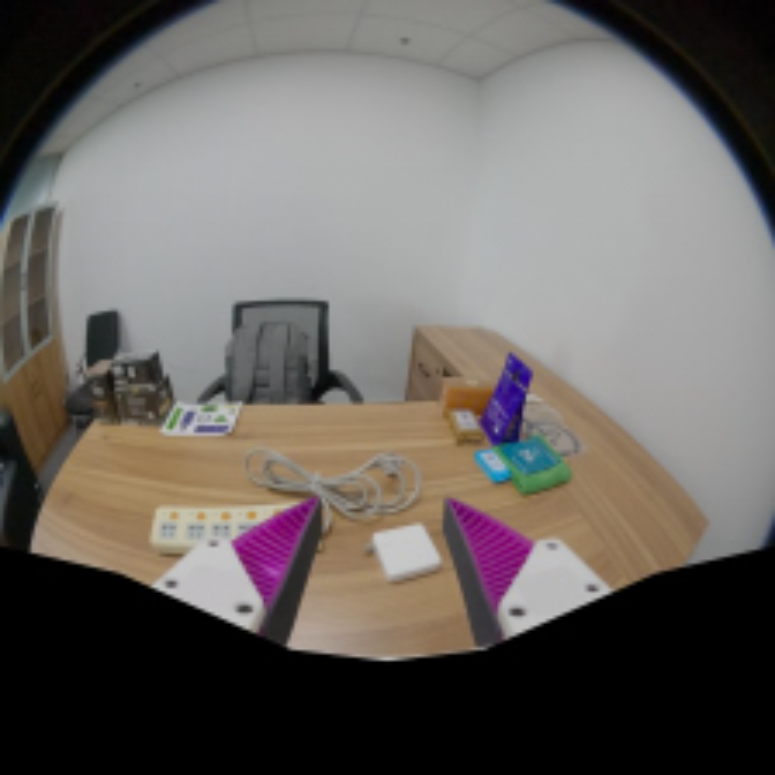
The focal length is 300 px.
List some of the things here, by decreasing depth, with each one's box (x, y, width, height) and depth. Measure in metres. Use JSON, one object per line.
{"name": "black office chair", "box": [197, 301, 166, 104], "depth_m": 1.194}
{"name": "gray backpack", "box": [225, 322, 86, 83], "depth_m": 1.037}
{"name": "small brown box", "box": [439, 377, 56, 38], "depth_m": 0.737}
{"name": "purple snack bag", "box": [481, 353, 52, 93], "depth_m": 0.636}
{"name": "blue packet", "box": [498, 436, 59, 38], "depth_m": 0.577}
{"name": "blue packet", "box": [474, 450, 38, 34], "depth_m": 0.566}
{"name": "green box", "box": [495, 436, 76, 59], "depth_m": 0.533}
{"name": "small brown box", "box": [114, 377, 59, 49], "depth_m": 0.515}
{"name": "coiled white cable", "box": [246, 446, 176, 87], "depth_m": 0.493}
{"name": "white square power adapter", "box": [374, 522, 69, 59], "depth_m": 0.368}
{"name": "white power strip", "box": [149, 502, 149, 52], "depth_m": 0.316}

